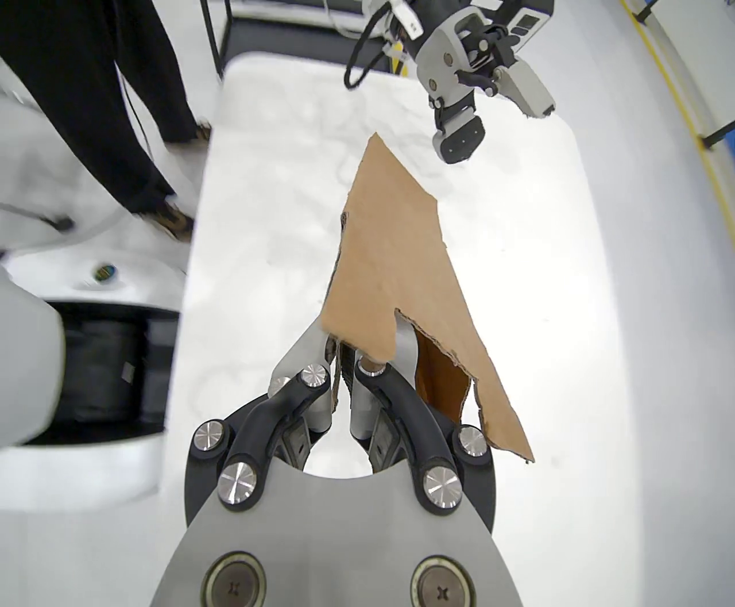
1. what is distance of pixel x=321, y=199 to the camera
35.5 cm
2. For this image, determine the depth of pixel x=377, y=364.
8.7 cm
3. Please compare pixel x=193, y=460 and pixel x=252, y=186 and say which is nearer to the camera.
pixel x=193, y=460
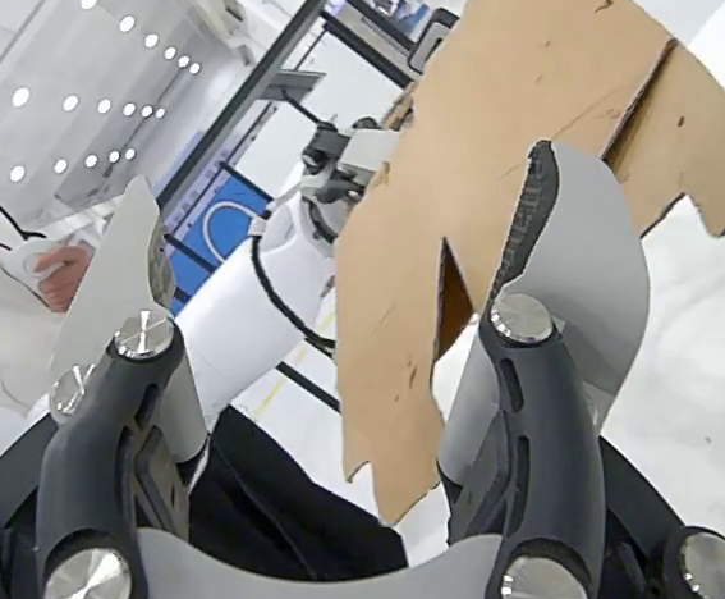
4. what is distance of pixel x=111, y=297 to the camera
10.2 cm
5. For this image, determine the depth of pixel x=10, y=534.
7.8 cm
6. Please compare pixel x=67, y=59 and pixel x=4, y=506 and say which is nearer to the camera.
pixel x=4, y=506
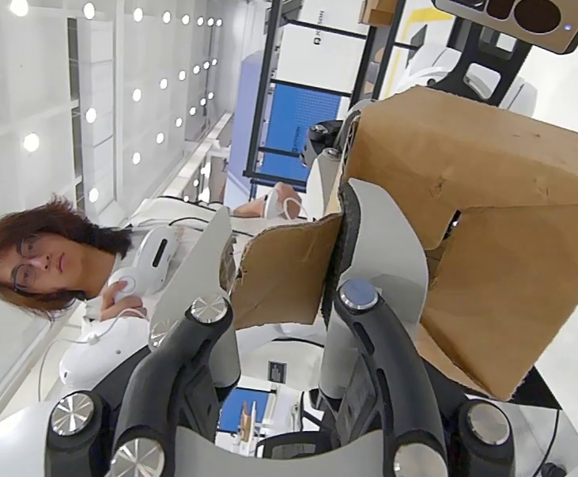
7. what is distance of pixel x=0, y=142 to the camera
340.0 cm
8. For this image, determine the depth of pixel x=51, y=87.
374.9 cm
9. Please compare pixel x=290, y=241 and pixel x=62, y=42 and say which is nearer to the camera.
pixel x=290, y=241
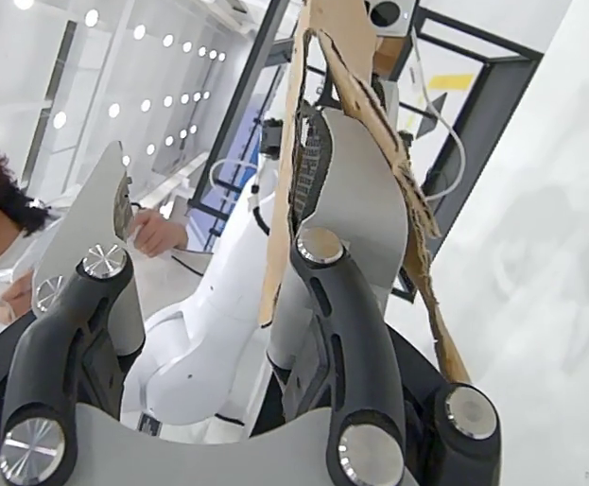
10. what is distance of pixel x=587, y=139 to the camera
41.1 cm
11. For this image, determine the depth of pixel x=7, y=3.
330.4 cm
12. Please compare pixel x=355, y=376 and pixel x=568, y=153 and say which is nearer to the camera.
pixel x=355, y=376
